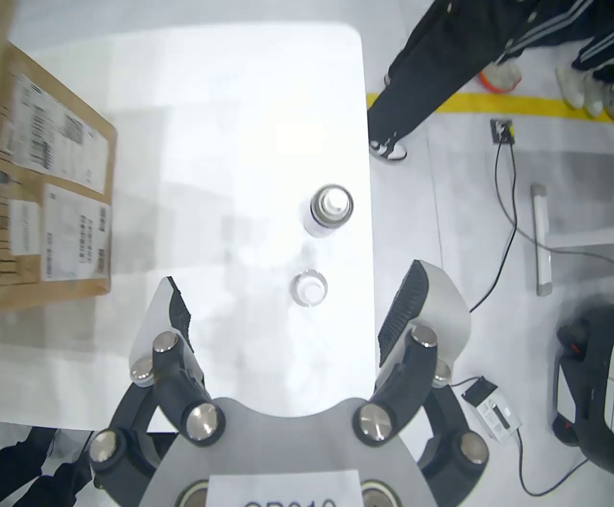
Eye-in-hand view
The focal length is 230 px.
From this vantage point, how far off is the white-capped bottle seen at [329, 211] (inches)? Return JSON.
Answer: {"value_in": 9}
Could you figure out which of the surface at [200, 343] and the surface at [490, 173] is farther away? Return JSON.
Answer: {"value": "surface at [490, 173]"}
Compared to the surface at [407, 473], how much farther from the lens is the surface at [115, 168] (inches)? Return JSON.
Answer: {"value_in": 10}
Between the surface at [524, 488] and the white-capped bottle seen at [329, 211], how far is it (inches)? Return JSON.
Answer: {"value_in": 67}
